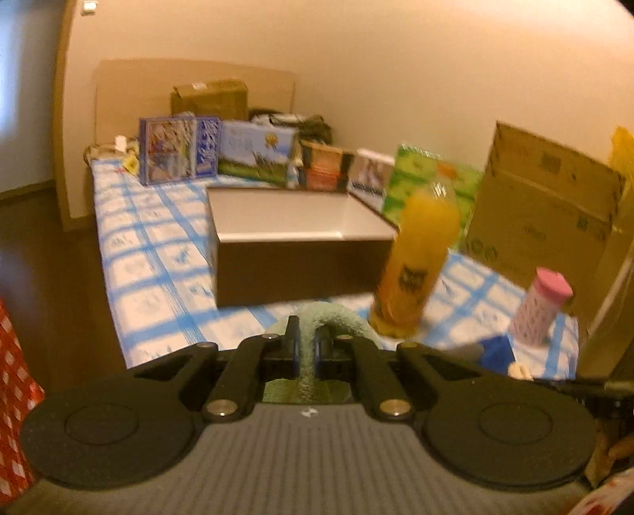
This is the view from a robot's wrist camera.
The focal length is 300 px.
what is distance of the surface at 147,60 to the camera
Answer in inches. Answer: 46.9
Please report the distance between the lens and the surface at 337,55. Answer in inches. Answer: 61.8
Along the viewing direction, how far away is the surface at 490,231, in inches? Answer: 27.9
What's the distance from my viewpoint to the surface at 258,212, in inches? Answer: 25.2
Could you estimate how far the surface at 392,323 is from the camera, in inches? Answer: 17.1
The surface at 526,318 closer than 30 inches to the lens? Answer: Yes
